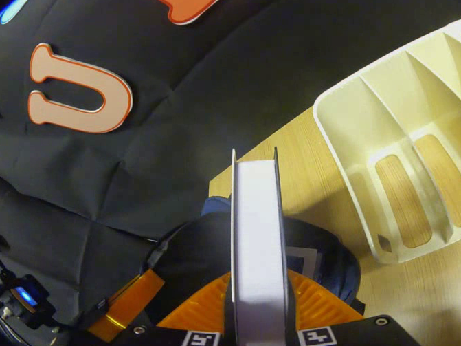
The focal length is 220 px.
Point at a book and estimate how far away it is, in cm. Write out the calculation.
Location: (257, 249)
Edge pixels: (230, 260), (286, 258)
Size in the image = sqrt((286 - 230)^2 + (260 - 258)^2) = 56 px
Real size: about 3.3 cm
Distance = focal length * real size / size in the image = 220 * 3.3 / 56 = 13.0 cm
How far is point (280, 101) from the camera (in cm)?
52.5
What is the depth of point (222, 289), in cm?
11.6
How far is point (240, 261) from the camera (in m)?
0.12
